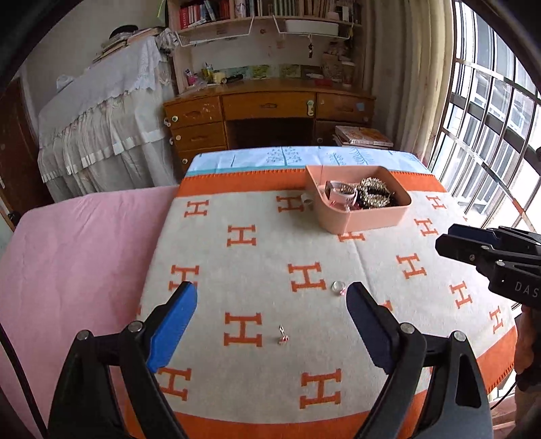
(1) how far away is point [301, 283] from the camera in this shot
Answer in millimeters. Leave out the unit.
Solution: 267
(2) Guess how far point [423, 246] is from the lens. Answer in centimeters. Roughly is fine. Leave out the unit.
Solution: 29
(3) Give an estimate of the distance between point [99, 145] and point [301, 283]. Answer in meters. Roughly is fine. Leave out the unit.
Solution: 1.45
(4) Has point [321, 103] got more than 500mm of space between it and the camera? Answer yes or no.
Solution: yes
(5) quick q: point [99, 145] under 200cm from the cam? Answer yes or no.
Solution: yes
